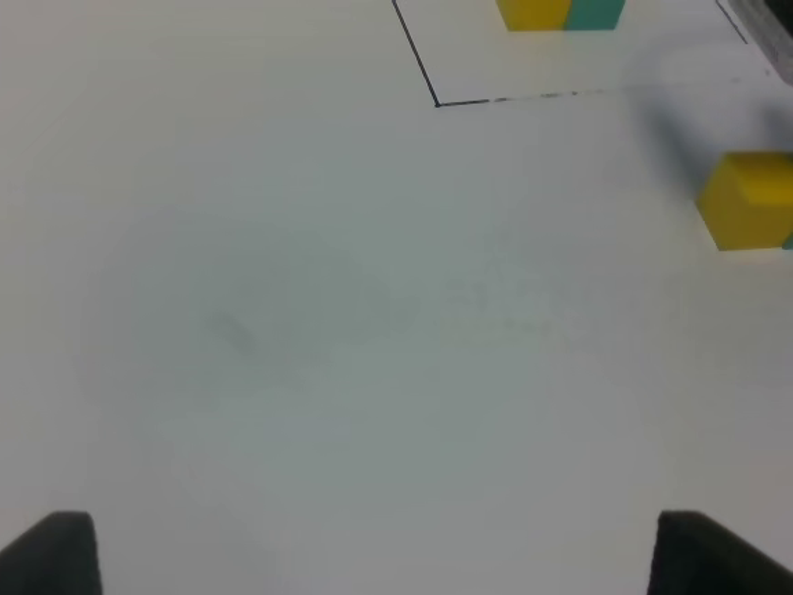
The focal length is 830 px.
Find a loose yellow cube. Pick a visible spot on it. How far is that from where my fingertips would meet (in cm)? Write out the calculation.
Where the fingertips would meet: pixel (382, 541), depth ~ 12.4 cm
Loose yellow cube: pixel (749, 200), depth ~ 43.6 cm
Forward = object depth - fingertip depth = 43.6 - 12.4 = 31.2 cm
Right of the fingertips ~ 19.8 cm
Down from the fingertips ~ -10.1 cm
Distance = sqrt(forward**2 + right**2 + down**2) = sqrt(31.2**2 + 19.8**2 + (-10.1)**2) = 38.3 cm
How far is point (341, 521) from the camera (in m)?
0.354
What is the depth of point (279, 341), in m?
0.403
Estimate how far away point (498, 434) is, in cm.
38.6
